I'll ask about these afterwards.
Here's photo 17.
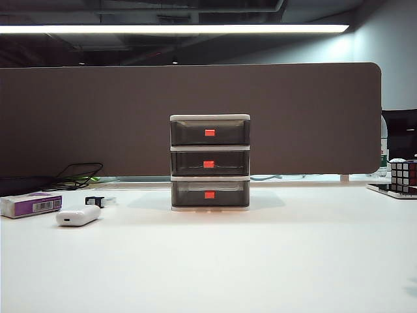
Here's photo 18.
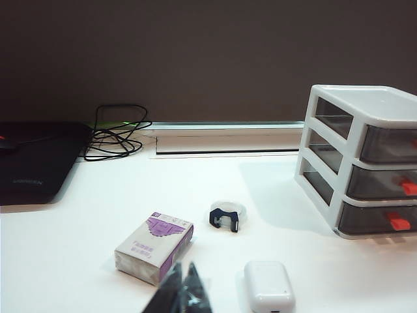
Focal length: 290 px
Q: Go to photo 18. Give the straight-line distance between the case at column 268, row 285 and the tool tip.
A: around 0.209 meters
